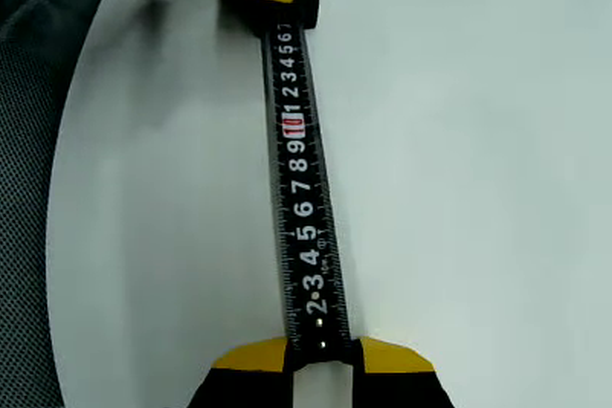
(1) Tell me if the tape measure is wider than 5.3 cm. Write 1 for yes and 0 for no.
Solution: 0
(2) Checking: how far is the tape measure from my camera right now (centimeters)? Number only.
Solution: 10.8
